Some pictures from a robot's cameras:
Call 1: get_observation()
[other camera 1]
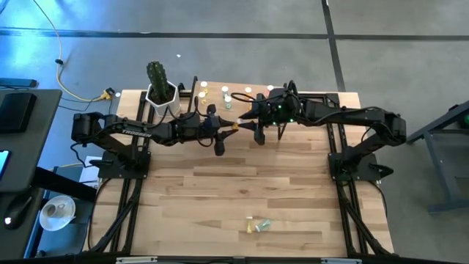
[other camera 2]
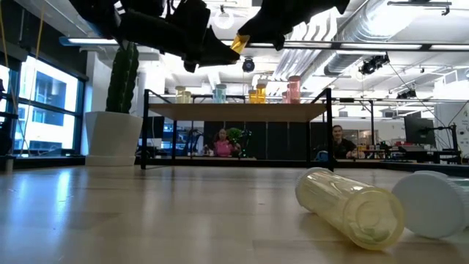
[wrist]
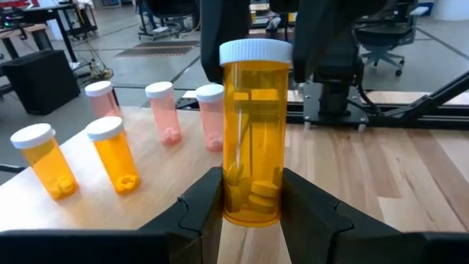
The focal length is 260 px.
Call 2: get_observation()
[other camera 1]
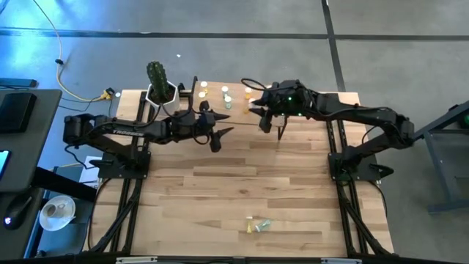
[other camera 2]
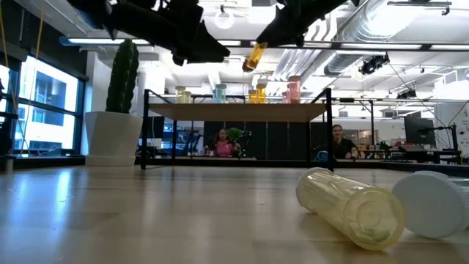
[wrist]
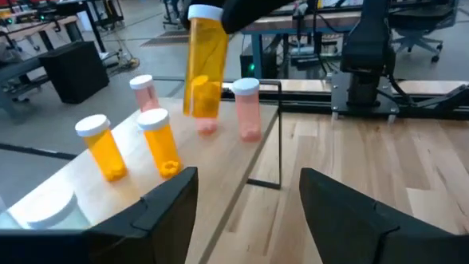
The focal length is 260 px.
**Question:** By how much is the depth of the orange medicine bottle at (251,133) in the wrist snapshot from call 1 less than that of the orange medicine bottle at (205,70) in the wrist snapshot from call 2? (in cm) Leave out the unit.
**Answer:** 6.8

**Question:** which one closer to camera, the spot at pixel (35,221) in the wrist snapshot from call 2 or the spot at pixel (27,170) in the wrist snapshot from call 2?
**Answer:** spot at pixel (35,221) in the wrist snapshot from call 2

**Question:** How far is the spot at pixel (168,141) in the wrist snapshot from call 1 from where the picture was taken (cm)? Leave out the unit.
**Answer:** 27.6

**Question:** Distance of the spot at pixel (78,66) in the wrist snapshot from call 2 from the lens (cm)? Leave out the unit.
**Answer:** 291.1

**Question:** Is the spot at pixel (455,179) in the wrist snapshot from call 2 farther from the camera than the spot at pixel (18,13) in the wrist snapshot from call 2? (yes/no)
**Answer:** no

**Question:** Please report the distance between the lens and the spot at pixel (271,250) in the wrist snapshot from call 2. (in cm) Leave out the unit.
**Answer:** 32.4

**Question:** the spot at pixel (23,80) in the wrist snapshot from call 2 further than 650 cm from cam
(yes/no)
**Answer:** no

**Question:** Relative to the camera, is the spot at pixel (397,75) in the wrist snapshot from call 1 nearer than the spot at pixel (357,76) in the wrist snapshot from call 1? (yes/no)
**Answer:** no

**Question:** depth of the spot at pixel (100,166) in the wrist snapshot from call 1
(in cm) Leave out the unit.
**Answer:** 25.2

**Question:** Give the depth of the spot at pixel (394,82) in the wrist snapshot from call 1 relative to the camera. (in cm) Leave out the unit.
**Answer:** 259.7

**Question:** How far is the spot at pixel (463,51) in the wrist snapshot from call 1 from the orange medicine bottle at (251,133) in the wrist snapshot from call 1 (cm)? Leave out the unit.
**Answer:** 427.5

